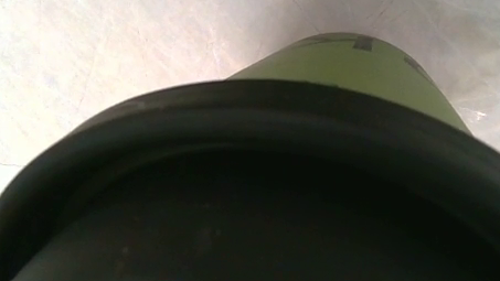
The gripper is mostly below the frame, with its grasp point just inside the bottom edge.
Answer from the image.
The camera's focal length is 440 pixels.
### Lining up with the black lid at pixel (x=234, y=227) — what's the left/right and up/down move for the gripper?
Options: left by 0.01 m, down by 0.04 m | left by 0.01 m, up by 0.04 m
left by 0.01 m, up by 0.04 m

